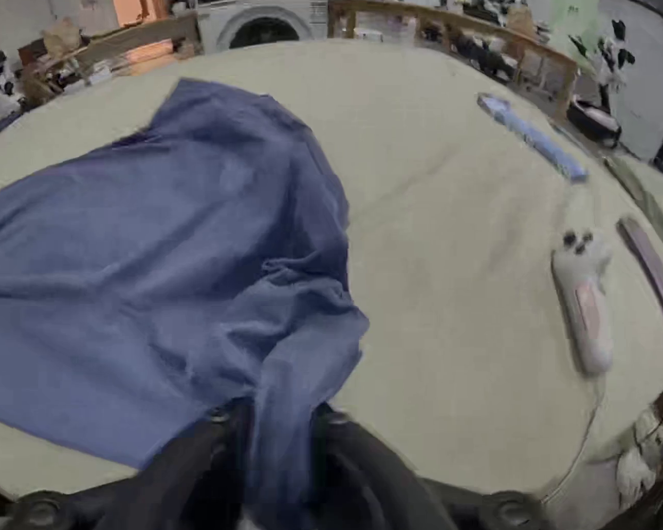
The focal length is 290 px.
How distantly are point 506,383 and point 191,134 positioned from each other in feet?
1.244

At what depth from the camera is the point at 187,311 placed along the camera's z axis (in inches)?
7.74

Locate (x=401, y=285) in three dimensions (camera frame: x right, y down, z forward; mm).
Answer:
(47, 13, 193)

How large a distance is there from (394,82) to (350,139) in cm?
27.9

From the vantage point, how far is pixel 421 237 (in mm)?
222

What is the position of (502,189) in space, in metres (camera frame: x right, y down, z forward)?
(0.188, -0.080, 0.280)

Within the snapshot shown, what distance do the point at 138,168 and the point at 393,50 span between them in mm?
796

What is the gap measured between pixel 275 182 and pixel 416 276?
0.151 m

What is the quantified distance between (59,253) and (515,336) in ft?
1.335

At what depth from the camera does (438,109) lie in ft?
1.334

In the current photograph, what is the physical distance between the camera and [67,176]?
0.948ft

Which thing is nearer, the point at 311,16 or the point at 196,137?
the point at 196,137

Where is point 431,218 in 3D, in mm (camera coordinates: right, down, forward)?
(85, -39, 237)

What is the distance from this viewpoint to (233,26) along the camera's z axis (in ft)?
3.223

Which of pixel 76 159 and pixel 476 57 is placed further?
pixel 476 57

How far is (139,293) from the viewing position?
19.8 centimetres

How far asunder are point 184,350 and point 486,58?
4362 mm

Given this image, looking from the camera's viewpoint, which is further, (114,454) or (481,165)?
(481,165)

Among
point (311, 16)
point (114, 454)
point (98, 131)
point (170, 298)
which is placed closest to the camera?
point (114, 454)

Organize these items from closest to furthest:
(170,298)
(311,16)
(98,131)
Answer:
(170,298)
(98,131)
(311,16)

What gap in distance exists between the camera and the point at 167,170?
301 millimetres

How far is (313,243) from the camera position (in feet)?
0.757

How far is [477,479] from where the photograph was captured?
4.66 inches
